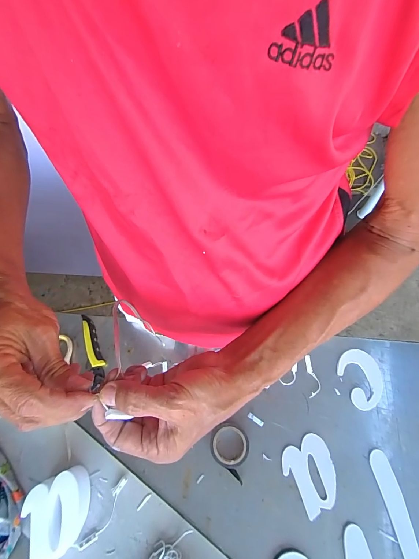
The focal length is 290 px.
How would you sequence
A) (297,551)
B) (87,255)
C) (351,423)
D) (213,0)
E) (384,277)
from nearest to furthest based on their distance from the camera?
(213,0)
(384,277)
(297,551)
(351,423)
(87,255)

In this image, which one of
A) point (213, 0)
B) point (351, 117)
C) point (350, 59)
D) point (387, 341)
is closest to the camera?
point (213, 0)

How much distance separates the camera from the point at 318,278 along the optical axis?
29.5cm

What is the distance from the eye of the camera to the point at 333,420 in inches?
17.23

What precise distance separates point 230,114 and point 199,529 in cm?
48.7

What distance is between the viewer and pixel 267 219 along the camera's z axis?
25.5 centimetres

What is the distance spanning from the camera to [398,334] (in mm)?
1258

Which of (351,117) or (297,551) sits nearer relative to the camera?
(351,117)

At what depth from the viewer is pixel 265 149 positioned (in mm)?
186

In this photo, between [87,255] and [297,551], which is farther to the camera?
[87,255]

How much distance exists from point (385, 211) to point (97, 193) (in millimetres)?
260

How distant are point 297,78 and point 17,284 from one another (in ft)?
0.855

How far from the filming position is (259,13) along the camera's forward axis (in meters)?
0.126

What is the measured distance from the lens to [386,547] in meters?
0.373

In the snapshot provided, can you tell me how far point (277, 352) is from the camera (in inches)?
10.32

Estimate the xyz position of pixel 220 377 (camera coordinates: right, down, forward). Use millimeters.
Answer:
(9, 84, 243)

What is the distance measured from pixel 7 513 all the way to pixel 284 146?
55.1cm

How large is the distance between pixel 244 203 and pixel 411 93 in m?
0.124

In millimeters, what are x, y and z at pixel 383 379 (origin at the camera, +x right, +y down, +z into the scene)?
(280, 161, 460)

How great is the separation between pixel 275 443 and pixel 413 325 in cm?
115.8

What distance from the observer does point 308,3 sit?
0.123 meters

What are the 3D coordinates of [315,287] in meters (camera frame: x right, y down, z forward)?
(0.107, 0.008, 0.290)

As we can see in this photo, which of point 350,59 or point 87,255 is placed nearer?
point 350,59
